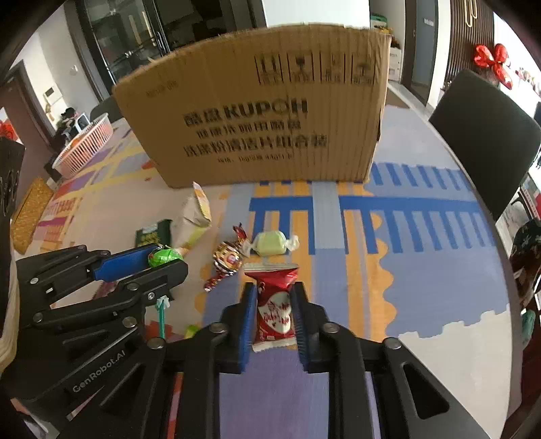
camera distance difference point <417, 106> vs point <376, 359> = 170.5 centimeters
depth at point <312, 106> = 13.3 centimeters
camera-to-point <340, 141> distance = 15.9 centimeters
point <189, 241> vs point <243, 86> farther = Point <189, 241>
